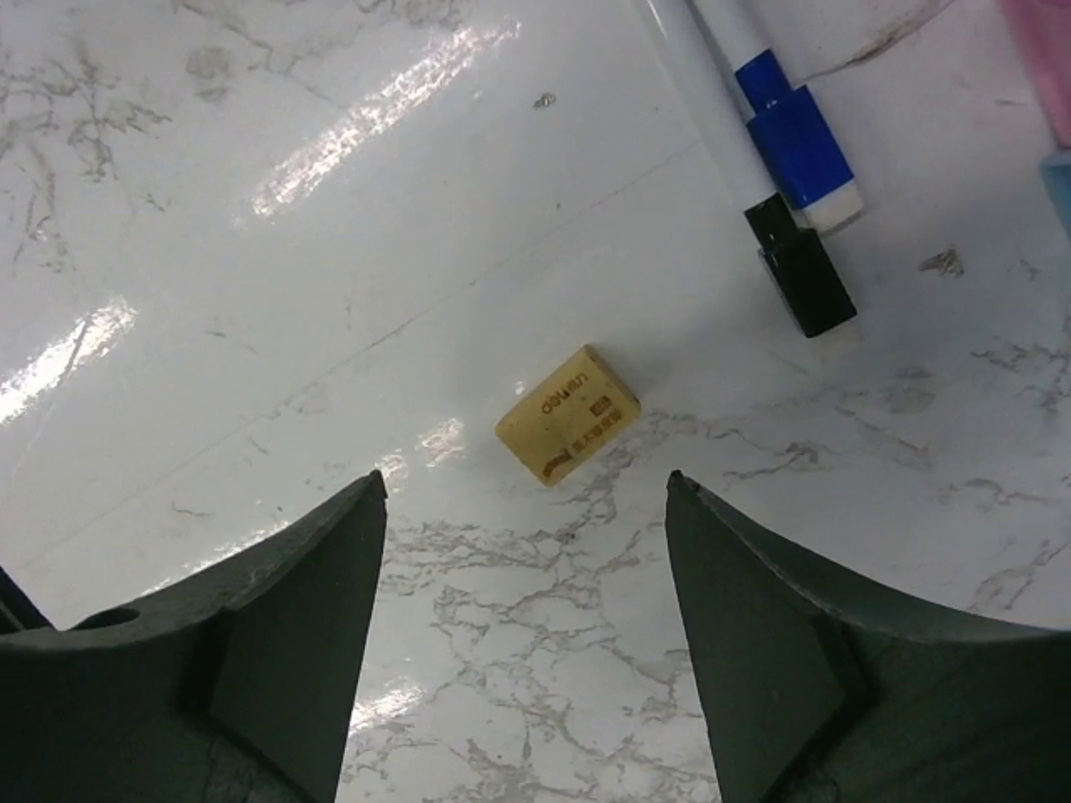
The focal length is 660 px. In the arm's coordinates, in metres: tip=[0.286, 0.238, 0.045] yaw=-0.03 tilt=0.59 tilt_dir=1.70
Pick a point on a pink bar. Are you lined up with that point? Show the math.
Pink bar: pixel (1046, 59)
Where the gripper would land: (534, 457)
Error right in the picture ≈ 0.110 m
Error up in the picture ≈ 0.092 m
Picture right, in the arm's axes = (cos(yaw), sin(yaw)) = (cos(-0.03), sin(-0.03)) = (1.000, -0.030)
Picture up, in the arm's axes = (-sin(yaw), cos(yaw)) = (0.030, 1.000)
Move = error right × picture right + error up × picture up = 0.110 × (1.000, -0.030) + 0.092 × (0.030, 1.000) = (0.113, 0.089) m
Goal = tip + move = (0.286, 0.238) + (0.113, 0.089) = (0.399, 0.327) m
Distance to move = √(0.113² + 0.089²) = 0.144 m
Lined up (within 0.02 m)? 0.144 ≥ 0.02, so no
